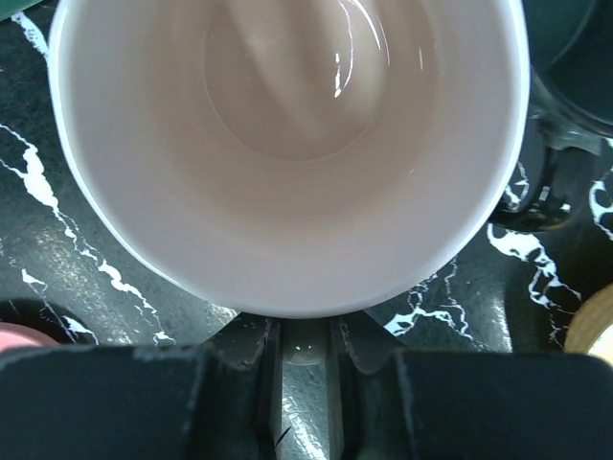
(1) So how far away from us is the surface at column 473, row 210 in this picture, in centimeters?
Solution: 8.1 cm
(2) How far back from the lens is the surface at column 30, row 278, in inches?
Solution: 7.4 in
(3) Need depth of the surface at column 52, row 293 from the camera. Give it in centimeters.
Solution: 19.1 cm
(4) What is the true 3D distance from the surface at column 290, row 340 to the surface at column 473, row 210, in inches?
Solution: 2.5 in
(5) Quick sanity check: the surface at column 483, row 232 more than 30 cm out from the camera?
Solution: No
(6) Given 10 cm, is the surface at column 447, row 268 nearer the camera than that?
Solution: No
